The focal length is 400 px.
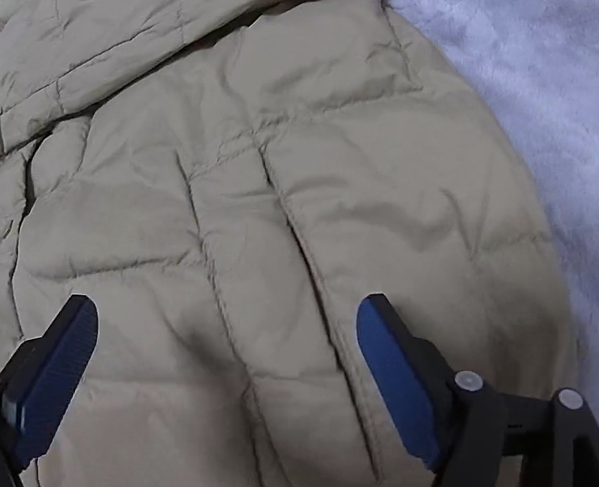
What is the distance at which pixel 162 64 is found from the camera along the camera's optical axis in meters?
0.192

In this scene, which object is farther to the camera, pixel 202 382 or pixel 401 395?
pixel 202 382

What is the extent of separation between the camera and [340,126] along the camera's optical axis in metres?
0.154

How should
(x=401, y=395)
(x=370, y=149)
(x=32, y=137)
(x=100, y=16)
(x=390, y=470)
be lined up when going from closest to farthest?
(x=401, y=395), (x=390, y=470), (x=370, y=149), (x=100, y=16), (x=32, y=137)

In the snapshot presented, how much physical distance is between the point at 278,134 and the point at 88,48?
14.8 cm

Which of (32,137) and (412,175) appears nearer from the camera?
(412,175)

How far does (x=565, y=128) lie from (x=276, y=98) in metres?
0.128

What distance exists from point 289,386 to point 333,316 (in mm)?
31

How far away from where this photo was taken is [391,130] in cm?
14.7

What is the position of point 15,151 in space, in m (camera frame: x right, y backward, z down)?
(-0.215, -0.242, -0.066)

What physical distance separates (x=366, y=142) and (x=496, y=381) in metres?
0.101

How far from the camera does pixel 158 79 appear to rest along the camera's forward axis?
0.613ft

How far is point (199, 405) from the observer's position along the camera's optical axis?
0.490 feet

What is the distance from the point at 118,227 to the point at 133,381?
74 mm

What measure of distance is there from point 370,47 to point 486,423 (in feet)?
0.467

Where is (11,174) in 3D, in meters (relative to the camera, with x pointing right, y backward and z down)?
(-0.205, -0.230, -0.046)

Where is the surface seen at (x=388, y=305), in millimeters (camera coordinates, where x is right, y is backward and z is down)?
(25, -108, 17)

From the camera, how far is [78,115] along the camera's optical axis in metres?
0.221

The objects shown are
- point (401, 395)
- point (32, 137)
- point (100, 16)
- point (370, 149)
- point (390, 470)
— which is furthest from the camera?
point (32, 137)

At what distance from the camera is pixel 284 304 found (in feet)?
0.485

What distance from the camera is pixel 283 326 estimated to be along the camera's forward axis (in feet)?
0.479

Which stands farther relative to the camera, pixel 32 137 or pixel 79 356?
pixel 32 137

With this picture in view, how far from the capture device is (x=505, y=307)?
0.410 feet
